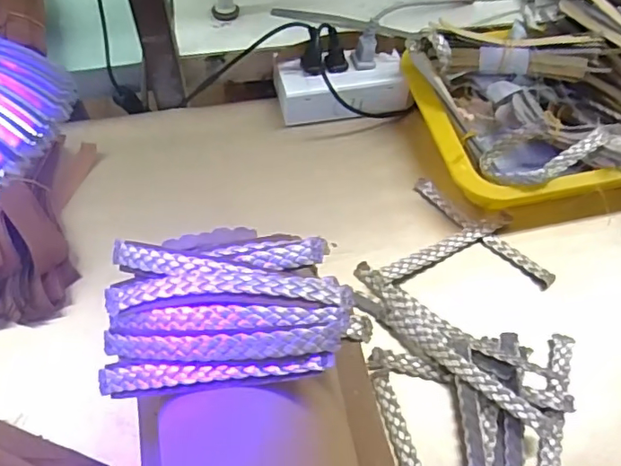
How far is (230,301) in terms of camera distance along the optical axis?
275 mm

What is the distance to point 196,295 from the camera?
27.8 centimetres

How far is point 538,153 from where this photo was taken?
503 millimetres

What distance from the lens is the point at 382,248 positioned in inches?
17.45

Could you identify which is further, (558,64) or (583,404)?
(558,64)

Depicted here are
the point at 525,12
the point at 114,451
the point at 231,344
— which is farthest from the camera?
the point at 525,12

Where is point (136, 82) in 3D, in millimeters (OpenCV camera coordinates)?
(-171, -148, 530)

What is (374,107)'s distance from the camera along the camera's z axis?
0.522 meters

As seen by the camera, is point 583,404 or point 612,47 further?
point 612,47

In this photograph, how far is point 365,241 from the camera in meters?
0.451

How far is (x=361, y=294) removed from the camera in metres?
0.425

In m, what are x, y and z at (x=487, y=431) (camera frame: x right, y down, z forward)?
(0.117, 0.132, 0.370)

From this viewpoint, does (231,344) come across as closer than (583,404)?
Yes

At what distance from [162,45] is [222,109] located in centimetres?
8.6

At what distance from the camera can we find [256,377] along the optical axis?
271mm

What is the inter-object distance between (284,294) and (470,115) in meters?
0.319

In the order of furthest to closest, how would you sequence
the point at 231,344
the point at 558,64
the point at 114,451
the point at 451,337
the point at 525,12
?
the point at 525,12 → the point at 558,64 → the point at 451,337 → the point at 114,451 → the point at 231,344

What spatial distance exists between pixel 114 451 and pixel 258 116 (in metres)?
0.322

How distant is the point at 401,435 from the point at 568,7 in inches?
16.20

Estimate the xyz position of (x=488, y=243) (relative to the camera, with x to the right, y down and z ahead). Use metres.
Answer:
(0.146, 0.009, 0.457)

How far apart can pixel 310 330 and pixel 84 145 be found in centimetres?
32.6

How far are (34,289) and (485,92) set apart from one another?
42.5 cm

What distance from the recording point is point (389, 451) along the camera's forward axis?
0.360 m
